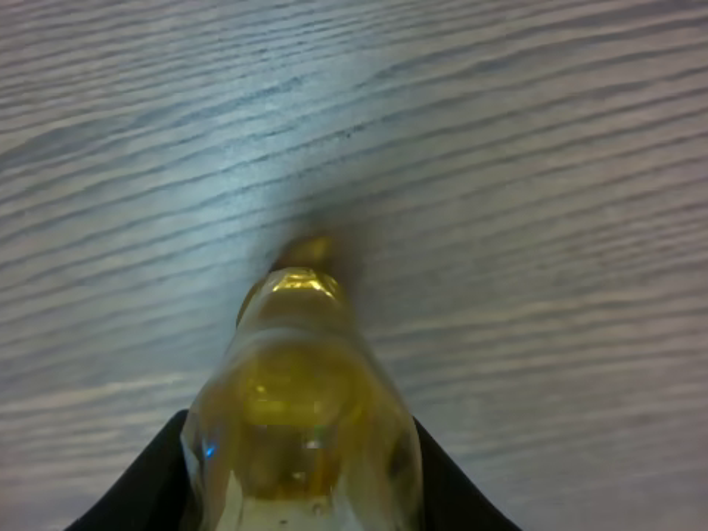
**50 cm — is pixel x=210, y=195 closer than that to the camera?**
yes

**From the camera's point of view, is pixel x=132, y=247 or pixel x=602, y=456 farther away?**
pixel x=602, y=456

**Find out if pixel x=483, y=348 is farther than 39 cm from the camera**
no

